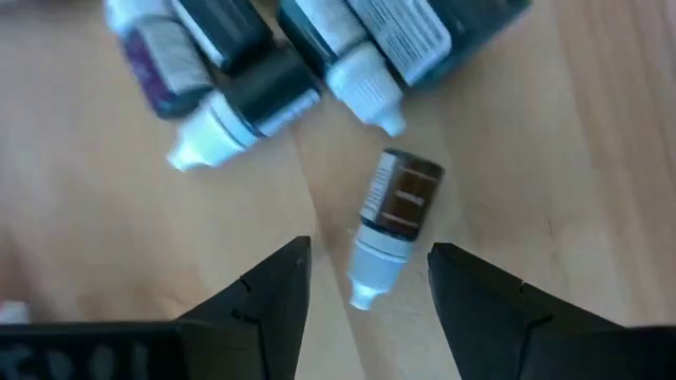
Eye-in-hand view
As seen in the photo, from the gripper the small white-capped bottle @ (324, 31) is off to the left.
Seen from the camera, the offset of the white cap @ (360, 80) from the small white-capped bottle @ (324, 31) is 0.009m right, 0.012m down and 0.003m forward.
